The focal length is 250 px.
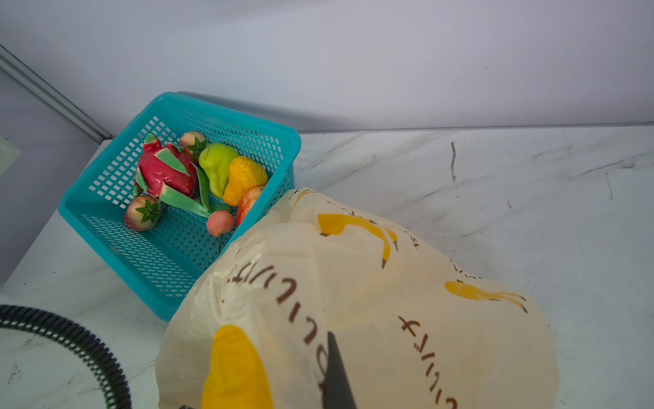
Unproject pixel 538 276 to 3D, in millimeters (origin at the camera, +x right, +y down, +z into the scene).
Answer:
(240, 77, 298)

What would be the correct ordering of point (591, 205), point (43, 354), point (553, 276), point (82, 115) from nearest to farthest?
1. point (553, 276)
2. point (591, 205)
3. point (43, 354)
4. point (82, 115)

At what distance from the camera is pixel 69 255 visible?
47.4 centimetres

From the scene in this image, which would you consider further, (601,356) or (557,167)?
(557,167)

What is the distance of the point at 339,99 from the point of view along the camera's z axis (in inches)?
16.79

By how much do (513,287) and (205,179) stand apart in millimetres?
459

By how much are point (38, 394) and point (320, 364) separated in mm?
566

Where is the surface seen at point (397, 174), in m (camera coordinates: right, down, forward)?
(0.108, -0.043, 0.395)

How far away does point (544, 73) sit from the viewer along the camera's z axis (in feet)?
1.101

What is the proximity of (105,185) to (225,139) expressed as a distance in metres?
0.225

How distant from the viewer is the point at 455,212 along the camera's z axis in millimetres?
351

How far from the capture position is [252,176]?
0.388 meters

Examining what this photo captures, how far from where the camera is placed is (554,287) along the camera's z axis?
0.291m

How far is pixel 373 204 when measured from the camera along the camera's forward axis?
0.381 m

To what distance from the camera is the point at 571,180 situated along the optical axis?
339mm

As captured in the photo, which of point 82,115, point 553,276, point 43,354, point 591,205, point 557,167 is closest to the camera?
point 553,276

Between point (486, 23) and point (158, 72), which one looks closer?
point (486, 23)

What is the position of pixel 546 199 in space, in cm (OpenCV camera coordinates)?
(27.9, -0.6, 33.5)

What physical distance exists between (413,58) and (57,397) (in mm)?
683

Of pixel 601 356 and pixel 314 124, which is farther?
pixel 314 124

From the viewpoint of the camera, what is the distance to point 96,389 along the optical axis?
343mm

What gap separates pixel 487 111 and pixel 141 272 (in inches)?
20.97

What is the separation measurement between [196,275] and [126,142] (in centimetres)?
26.9
